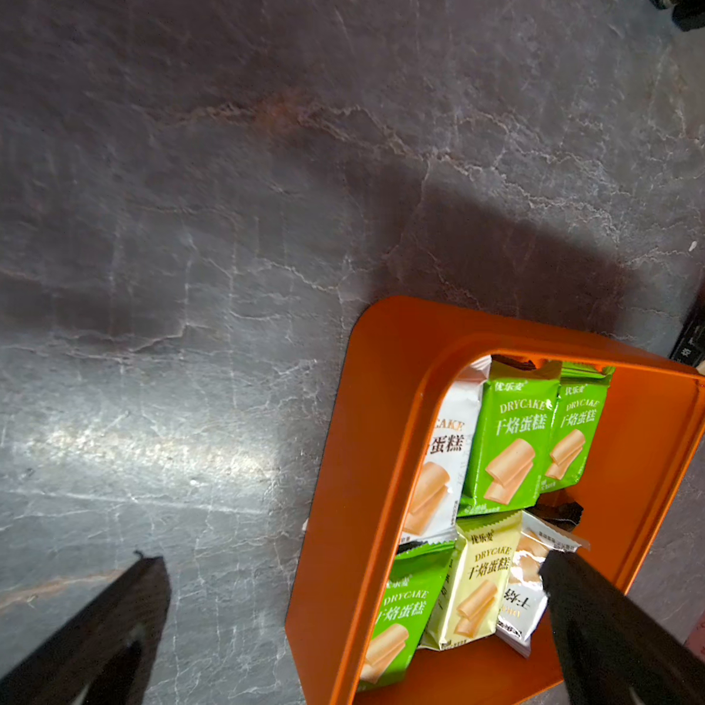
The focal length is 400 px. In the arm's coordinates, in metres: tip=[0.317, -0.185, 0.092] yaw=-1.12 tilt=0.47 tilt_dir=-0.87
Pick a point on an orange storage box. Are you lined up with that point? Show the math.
Orange storage box: at (414, 341)
Where the gripper would land: (271, 416)
Gap right in the image ≈ 0.043 m
Gap up in the image ≈ 0.036 m
Image right, in the arm's axes = (cos(yaw), sin(yaw)) = (cos(-1.12), sin(-1.12)) = (0.436, -0.900)
Image up, in the arm's axes = (-sin(yaw), cos(yaw)) = (0.900, 0.436)
Move = gap right × image right + gap up × image up = 0.043 × (0.436, -0.900) + 0.036 × (0.900, 0.436) = (0.051, -0.023) m
Goal = tip + move = (0.317, -0.185) + (0.051, -0.023) = (0.368, -0.208) m
Length of the move = √(0.051² + (-0.023)²) = 0.056 m
Lined up (within 0.02 m)? 0.056 ≥ 0.02, so no
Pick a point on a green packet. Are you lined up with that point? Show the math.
Green packet: at (418, 571)
Where the gripper would land: (271, 416)
Gap right in the image ≈ 0.056 m
Gap up in the image ≈ -0.077 m
Image right, in the arm's axes = (cos(yaw), sin(yaw)) = (cos(-1.12), sin(-1.12)) = (0.436, -0.900)
Image up, in the arm's axes = (-sin(yaw), cos(yaw)) = (0.900, 0.436)
Move = gap right × image right + gap up × image up = 0.056 × (0.436, -0.900) + (-0.077) × (0.900, 0.436) = (-0.045, -0.084) m
Goal = tip + move = (0.317, -0.185) + (-0.045, -0.084) = (0.272, -0.269) m
Length of the move = √((-0.045)² + (-0.084)²) = 0.095 m
Lined up (within 0.02 m)? 0.095 ≥ 0.02, so no
